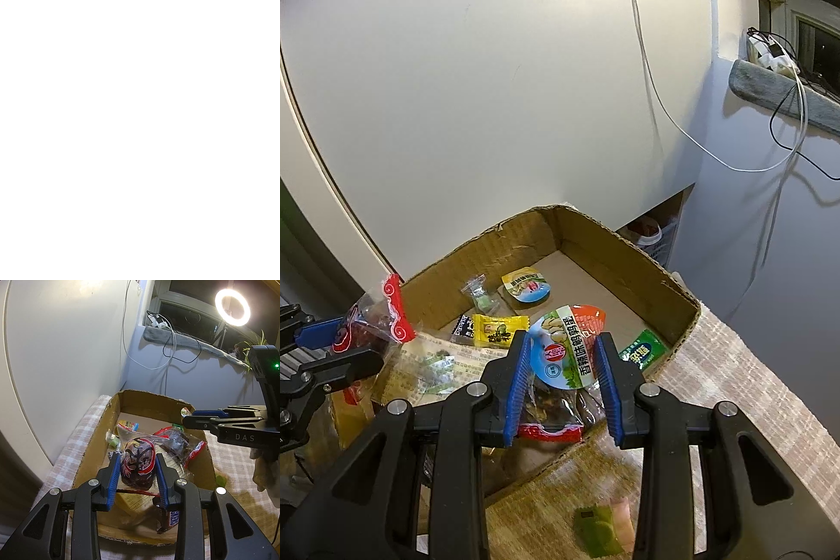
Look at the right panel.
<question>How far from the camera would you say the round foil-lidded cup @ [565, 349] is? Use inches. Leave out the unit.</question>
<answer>5.1</answer>
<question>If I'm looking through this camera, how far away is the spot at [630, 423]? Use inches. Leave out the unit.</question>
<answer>2.5</answer>
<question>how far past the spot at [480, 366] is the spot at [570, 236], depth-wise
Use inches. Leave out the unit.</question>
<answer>2.9</answer>
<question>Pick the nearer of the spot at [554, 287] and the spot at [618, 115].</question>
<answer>spot at [554, 287]</answer>
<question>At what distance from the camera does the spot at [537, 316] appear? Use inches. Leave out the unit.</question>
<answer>9.0</answer>
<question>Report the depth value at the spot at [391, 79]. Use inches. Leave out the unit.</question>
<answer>5.5</answer>
